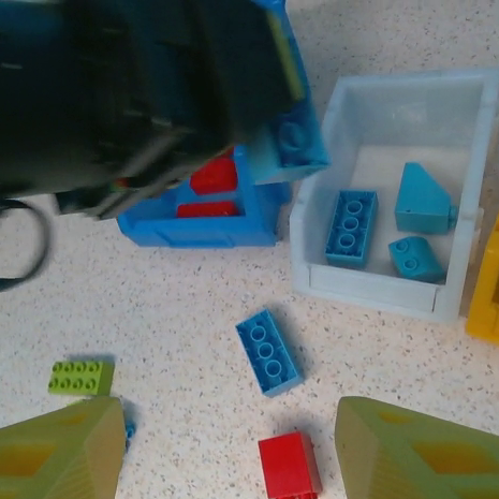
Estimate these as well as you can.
Q: which way does the red lego located at x=289, y=461 move in the image to get to the blue brick located at x=348, y=244, up or down?
A: up
Q: In terms of width, is the blue lego located at x=275, y=367 smaller than 5.7 cm?
A: yes
Q: The green lego located at x=74, y=378: which way does the blue brick located at x=348, y=244 have to move to get there, right or left?
A: left
Q: In this image, would the blue lego located at x=275, y=367 be right or left of the green lego located at x=74, y=378?
A: right
